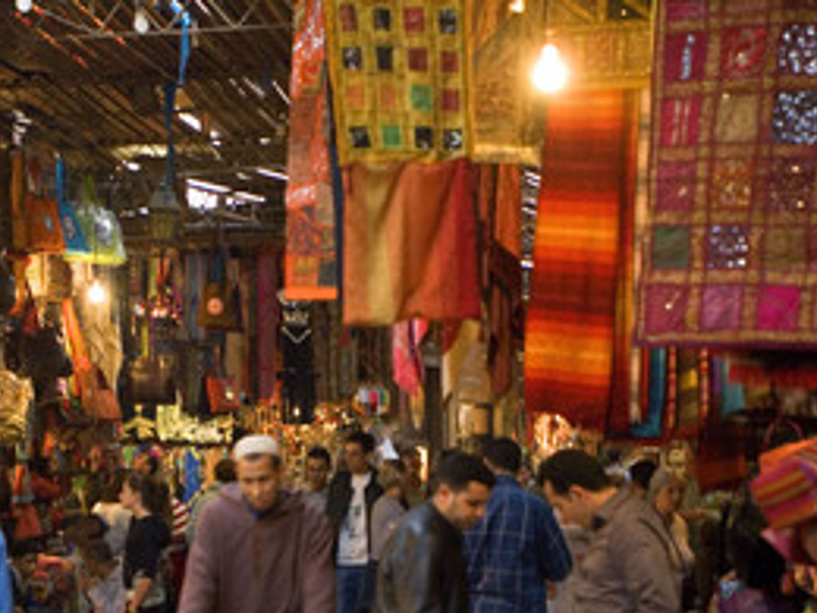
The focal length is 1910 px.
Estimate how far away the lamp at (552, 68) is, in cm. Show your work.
Opposite edges: (549, 41), (549, 95)
True size ≈ 14.1 cm
Apparent size = 95 - 41 = 54 px
Depth = focal length × true size / apparent size = 1910 × 14.1 / 54 = 498.7 cm
